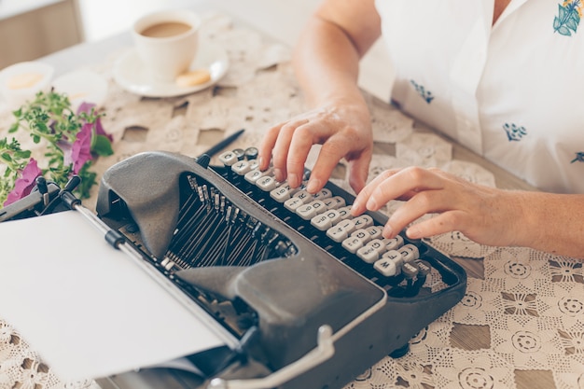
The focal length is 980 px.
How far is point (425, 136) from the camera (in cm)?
114.2
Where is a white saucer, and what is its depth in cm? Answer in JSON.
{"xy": [155, 89], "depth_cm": 120.2}
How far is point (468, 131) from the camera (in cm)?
112.4
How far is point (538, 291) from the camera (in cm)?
95.3
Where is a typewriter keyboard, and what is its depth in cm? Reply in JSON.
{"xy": [331, 223], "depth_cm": 90.5}
